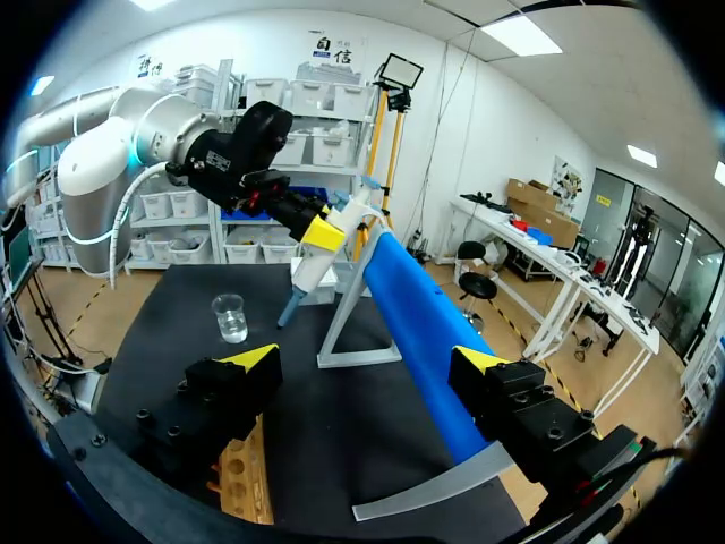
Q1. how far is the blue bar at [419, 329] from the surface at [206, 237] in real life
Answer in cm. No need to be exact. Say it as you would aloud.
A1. two hundred thirteen centimetres

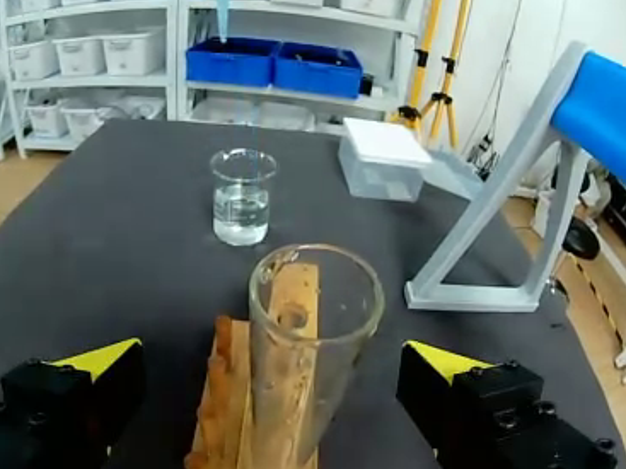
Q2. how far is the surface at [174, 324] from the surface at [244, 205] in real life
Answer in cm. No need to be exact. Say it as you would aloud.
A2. thirteen centimetres

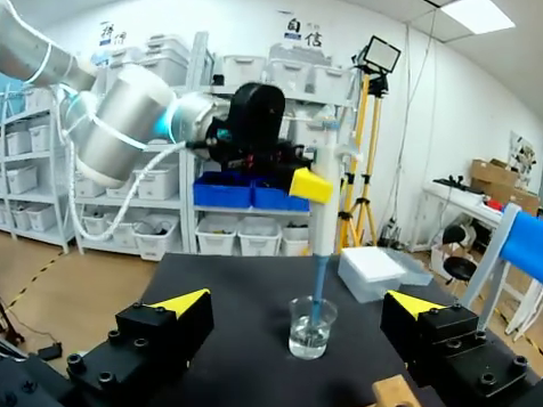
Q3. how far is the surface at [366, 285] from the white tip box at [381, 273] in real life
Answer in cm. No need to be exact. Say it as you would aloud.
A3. four centimetres

